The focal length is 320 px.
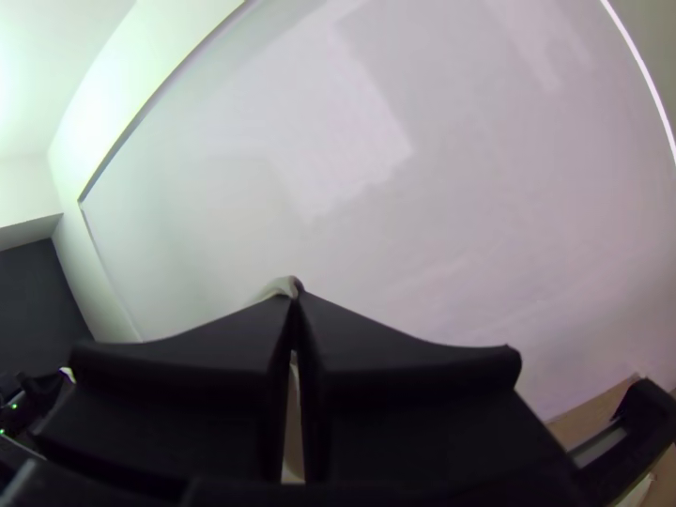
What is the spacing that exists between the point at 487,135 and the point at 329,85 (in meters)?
0.352

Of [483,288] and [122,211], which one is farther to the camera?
[122,211]

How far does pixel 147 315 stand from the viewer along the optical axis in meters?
1.033

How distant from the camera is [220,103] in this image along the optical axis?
0.720m

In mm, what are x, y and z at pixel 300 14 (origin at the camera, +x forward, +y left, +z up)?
(596, 71, 552)

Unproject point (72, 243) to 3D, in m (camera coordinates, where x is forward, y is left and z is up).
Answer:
(1.137, 1.230, 0.006)

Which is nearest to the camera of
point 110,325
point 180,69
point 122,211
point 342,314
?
point 342,314

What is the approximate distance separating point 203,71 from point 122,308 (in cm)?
96.5

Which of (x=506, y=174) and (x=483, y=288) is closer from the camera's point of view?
(x=506, y=174)

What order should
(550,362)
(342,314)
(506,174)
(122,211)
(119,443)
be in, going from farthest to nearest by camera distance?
(122,211) → (550,362) → (506,174) → (342,314) → (119,443)

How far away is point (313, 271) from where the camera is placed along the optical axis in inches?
30.03

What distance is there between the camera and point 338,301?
764 millimetres

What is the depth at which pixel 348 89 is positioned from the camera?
0.621 metres

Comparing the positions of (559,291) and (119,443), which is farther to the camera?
(559,291)

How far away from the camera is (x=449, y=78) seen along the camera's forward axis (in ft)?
1.810

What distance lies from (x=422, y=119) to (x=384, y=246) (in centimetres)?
27.7

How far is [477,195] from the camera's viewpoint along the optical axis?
0.602 m

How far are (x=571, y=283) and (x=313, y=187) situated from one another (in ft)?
2.077

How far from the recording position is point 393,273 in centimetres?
70.1

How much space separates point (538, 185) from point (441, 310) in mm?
337

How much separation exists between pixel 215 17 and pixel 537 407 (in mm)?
1355

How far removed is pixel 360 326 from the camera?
67mm

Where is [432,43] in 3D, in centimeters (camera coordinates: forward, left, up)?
(53.8, -20.8, 41.7)
